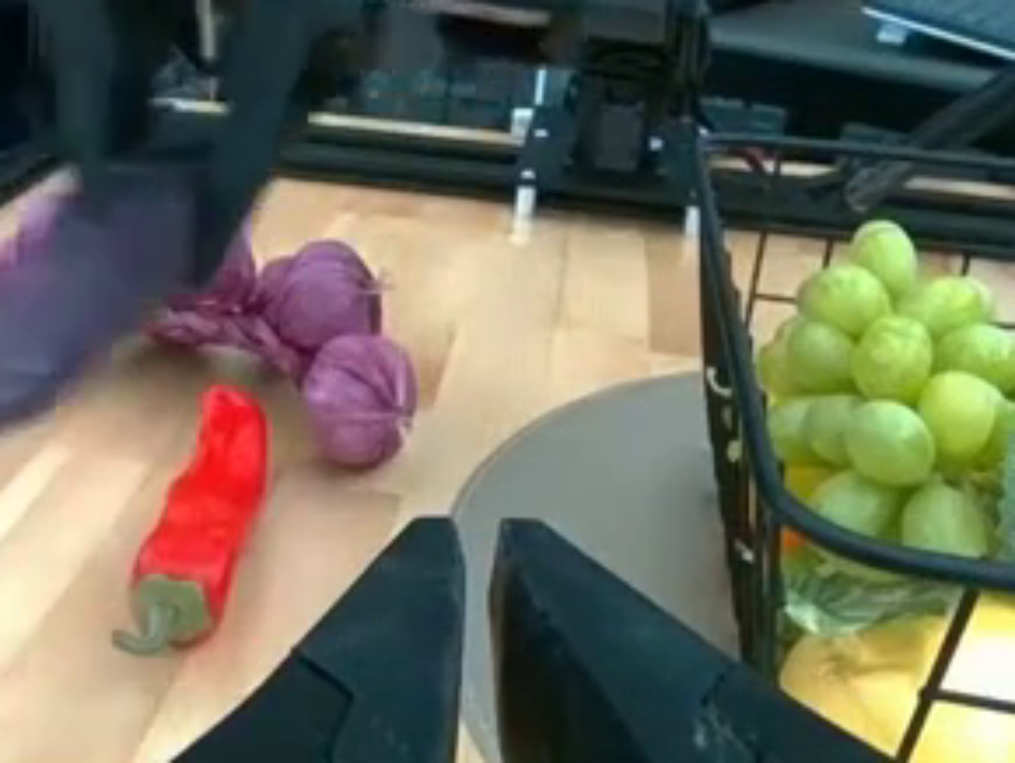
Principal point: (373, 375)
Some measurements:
Question: Give me the signed offset of the red bell pepper from the camera along each of the axes x forward, y right, z down, in millimeters.
Answer: (365, -59, 60)

